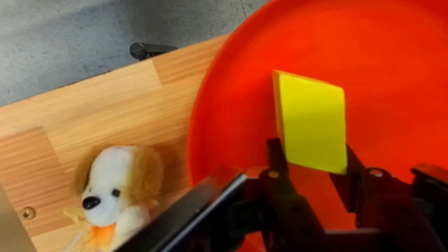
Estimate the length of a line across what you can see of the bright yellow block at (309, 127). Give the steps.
Real span ~ 4.2 cm
Opposite edges: (308, 78), (311, 167)
Span in pixels = sqrt((311 - 308)**2 + (167 - 78)**2) = 89 px
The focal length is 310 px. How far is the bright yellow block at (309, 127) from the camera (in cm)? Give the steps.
Distance = focal length * real span / span in pixels = 310 * 4.2 / 89 = 14.6 cm
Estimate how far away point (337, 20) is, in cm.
16.4
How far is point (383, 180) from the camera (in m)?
0.12
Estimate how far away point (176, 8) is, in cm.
68.8
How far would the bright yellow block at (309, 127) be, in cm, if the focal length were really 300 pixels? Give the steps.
Distance = focal length * real span / span in pixels = 300 * 4.2 / 89 = 14.2 cm
